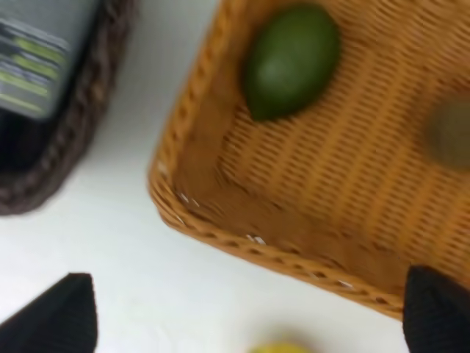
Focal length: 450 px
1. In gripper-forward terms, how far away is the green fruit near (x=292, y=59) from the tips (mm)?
187
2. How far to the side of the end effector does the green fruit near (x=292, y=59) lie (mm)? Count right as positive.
+38
